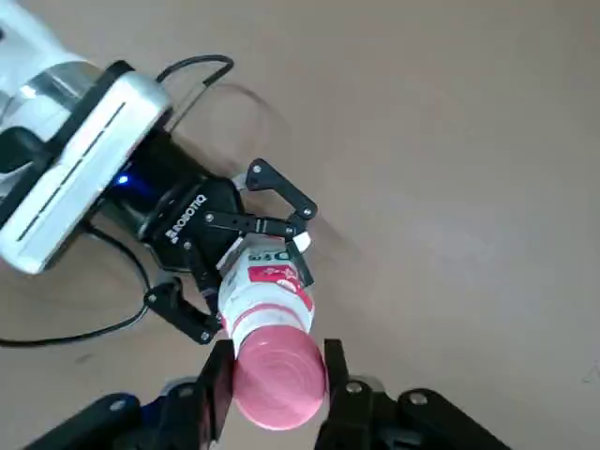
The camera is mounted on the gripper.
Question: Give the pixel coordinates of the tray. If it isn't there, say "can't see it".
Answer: can't see it

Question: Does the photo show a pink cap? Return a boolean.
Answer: true

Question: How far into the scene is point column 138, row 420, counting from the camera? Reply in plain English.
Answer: It's 0.102 metres away.

